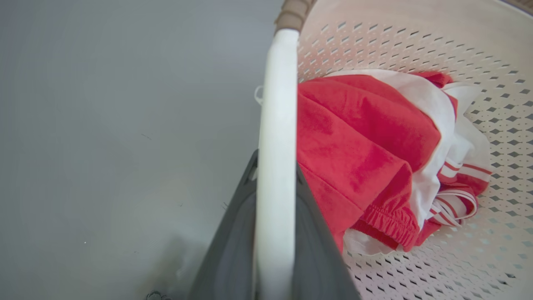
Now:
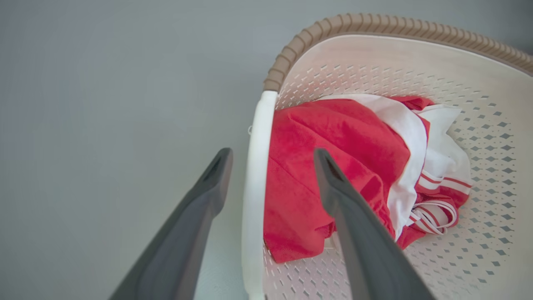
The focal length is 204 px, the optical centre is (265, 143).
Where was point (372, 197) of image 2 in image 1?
[401, 189]
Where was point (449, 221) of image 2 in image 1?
[469, 211]
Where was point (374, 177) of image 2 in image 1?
[404, 165]
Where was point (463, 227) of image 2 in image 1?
[482, 217]
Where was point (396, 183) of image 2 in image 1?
[420, 172]
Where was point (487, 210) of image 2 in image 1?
[510, 198]
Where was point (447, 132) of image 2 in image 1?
[464, 114]
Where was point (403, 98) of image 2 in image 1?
[423, 74]
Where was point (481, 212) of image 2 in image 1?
[503, 201]
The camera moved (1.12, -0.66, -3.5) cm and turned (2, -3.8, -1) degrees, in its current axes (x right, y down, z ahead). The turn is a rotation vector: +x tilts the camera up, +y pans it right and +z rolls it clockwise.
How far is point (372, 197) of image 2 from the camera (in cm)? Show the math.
Match in image 1: (401, 189)
Lens distortion: small
Corrected for the turn = (401, 189) rotated by (-2, 3.8, 1) degrees = (422, 202)
Shift in x = 422 - 372 = 50 px
Pixels from centre = 422 - 265 = 157 px
Depth = (focal length * move right - pixels from centre * move ahead) / shift = (204 * 1.12 - 157 * (-3.5)) / 50 = (228.48 - (-549.5)) / 50 = 777.98 / 50 = 15.6 cm
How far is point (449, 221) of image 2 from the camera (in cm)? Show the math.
Match in image 1: (469, 211)
Lens distortion: too large to triangulate
Depth: about 20.1 cm
